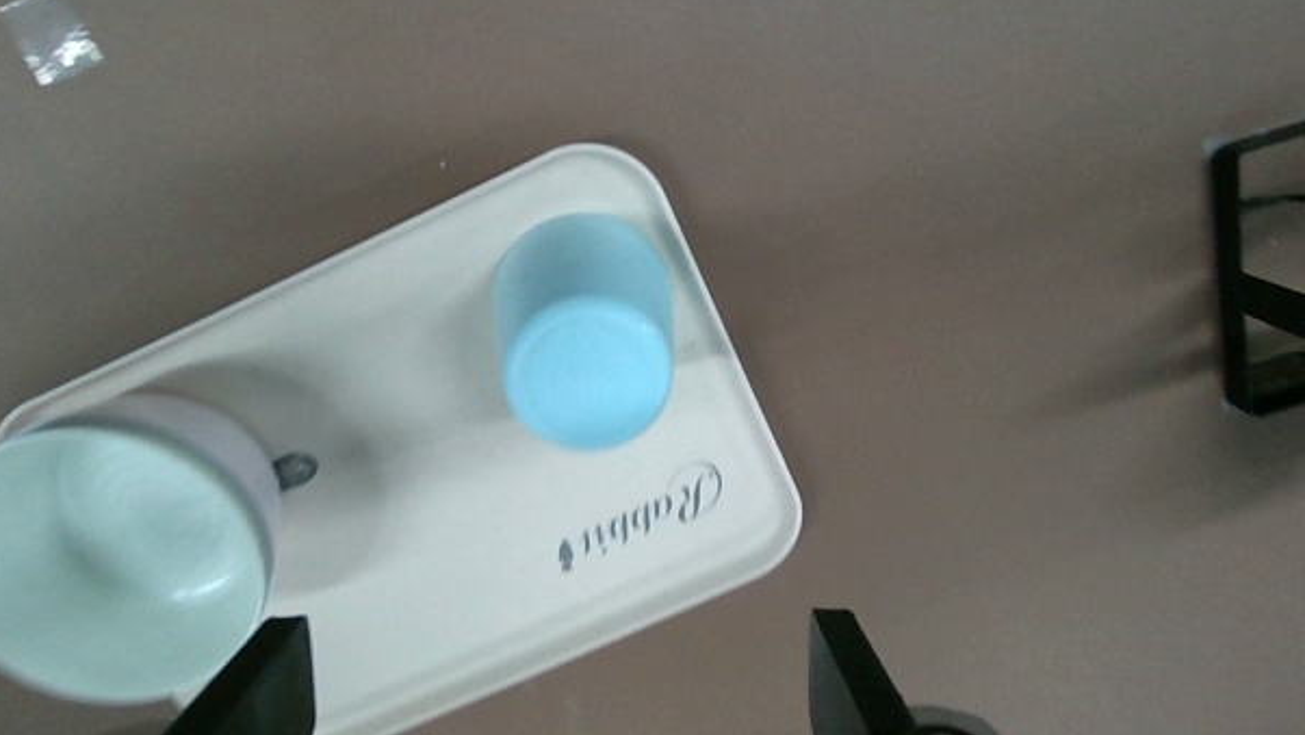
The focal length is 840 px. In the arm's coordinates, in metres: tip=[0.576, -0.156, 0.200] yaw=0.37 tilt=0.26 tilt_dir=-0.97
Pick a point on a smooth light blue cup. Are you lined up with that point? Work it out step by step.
Smooth light blue cup: pixel (584, 295)
Where the gripper would land: (562, 382)
Gap right in the image ≈ 0.008 m
Gap up in the image ≈ 0.027 m
Image right, in the arm's axes = (cos(yaw), sin(yaw)) = (cos(0.37), sin(0.37)) = (0.932, 0.362)
Image up, in the arm's axes = (-sin(yaw), cos(yaw)) = (-0.362, 0.932)
Move = gap right × image right + gap up × image up = 0.008 × (0.932, 0.362) + 0.027 × (-0.362, 0.932) = (-0.002, 0.028) m
Target = tip + move = (0.576, -0.156) + (-0.002, 0.028) = (0.574, -0.128) m
Distance to move = √((-0.002)² + 0.028²) = 0.028 m
Lined up (within 0.02 m)? 0.028 ≥ 0.02, so no
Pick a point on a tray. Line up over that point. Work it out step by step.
Tray: pixel (460, 556)
Where the gripper would land: (562, 382)
Gap right in the image ≈ -0.053 m
Gap up in the image ≈ -0.123 m
Image right, in the arm's axes = (cos(yaw), sin(yaw)) = (cos(0.37), sin(0.37)) = (0.932, 0.362)
Image up, in the arm's axes = (-sin(yaw), cos(yaw)) = (-0.362, 0.932)
Move = gap right × image right + gap up × image up = -0.053 × (0.932, 0.362) + (-0.123) × (-0.362, 0.932) = (-0.005, -0.134) m
Target = tip + move = (0.576, -0.156) + (-0.005, -0.134) = (0.571, -0.290) m
Distance to move = √((-0.005)² + (-0.134)²) = 0.134 m
Lined up to begin with (within 0.02 m)? 0.134 ≥ 0.02, so no
